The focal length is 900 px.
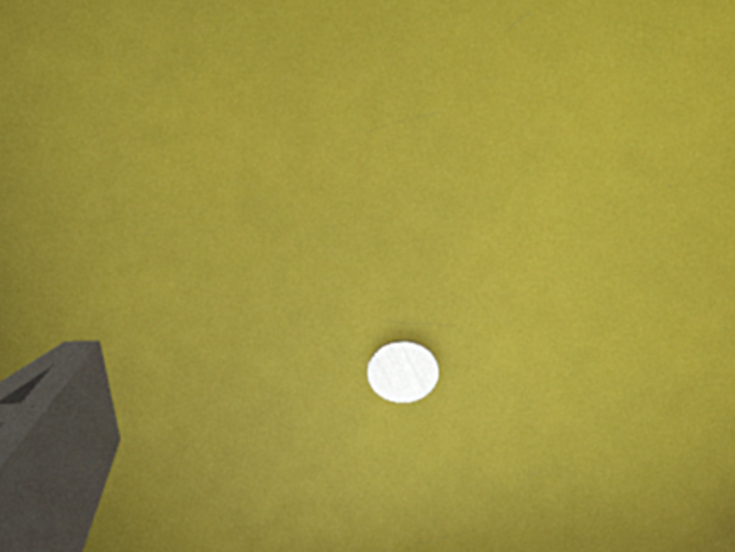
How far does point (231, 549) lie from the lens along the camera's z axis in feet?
0.97

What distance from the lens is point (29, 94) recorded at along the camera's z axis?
229 mm

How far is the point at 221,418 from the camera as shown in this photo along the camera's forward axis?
273 mm

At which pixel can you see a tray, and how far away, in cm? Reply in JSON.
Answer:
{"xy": [362, 174], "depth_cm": 23.6}

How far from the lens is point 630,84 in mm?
224

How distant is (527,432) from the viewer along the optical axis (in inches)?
10.78

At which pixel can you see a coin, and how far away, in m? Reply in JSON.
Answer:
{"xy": [403, 371], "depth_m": 0.262}

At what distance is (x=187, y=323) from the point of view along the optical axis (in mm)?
258

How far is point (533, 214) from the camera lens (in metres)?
0.24
